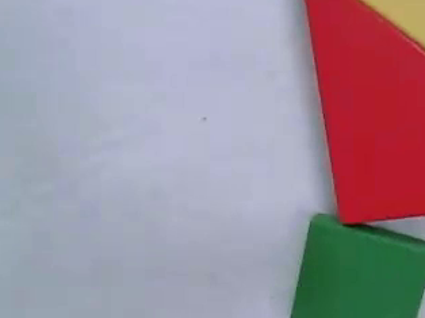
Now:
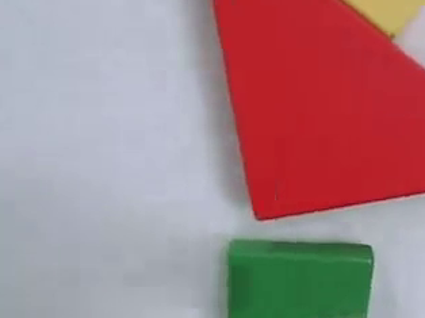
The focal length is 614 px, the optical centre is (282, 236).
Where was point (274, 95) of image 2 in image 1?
[355, 110]
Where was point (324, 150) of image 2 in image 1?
[396, 159]
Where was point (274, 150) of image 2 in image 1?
[354, 157]
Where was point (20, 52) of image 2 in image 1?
[175, 79]
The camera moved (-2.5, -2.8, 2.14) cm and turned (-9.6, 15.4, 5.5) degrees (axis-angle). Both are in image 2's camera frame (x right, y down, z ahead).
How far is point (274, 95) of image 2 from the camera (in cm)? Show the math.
Match in image 1: (355, 110)
Lens distortion: small
With the camera's turn undone = (355, 110) rotated by (9.6, -15.4, -5.5) degrees = (170, -3)
Parallax in x = 170 - 274 = -104 px
Pixels from centre = 170 - 282 = -112 px
Depth = (focal length × move right - pixels from centre × move ahead) / parallax = (614 × (-2.5) - (-112) × 2.14) / (-104) = (-1535 - (-239.68)) / (-104) = -1295.32 / (-104) = 12.5 cm
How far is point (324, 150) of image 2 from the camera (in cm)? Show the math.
Match in image 1: (396, 159)
Lens distortion: small
With the camera's turn undone = (396, 159) rotated by (9.6, -15.4, -5.5) degrees = (217, 49)
Parallax in x = 217 - 324 = -107 px
Pixels from centre = 217 - 282 = -65 px
Depth = (focal length × move right - pixels from centre × move ahead) / parallax = (614 × (-2.5) - (-65) × 2.14) / (-107) = (-1535 - (-139.1)) / (-107) = -1395.9 / (-107) = 13.0 cm
